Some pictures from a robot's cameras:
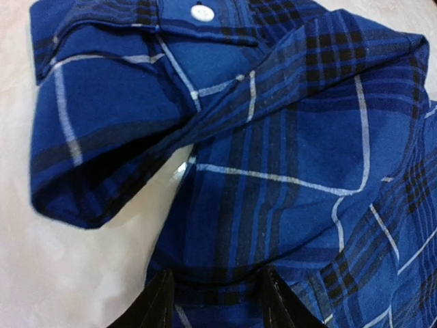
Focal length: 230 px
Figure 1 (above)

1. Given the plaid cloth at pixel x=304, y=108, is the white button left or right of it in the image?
left
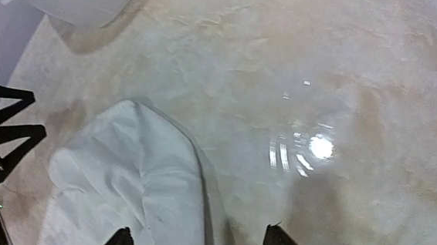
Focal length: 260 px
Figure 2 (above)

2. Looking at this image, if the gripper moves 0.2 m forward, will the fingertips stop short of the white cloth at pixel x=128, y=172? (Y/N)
N
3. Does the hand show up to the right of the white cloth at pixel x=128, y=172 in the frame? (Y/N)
Y
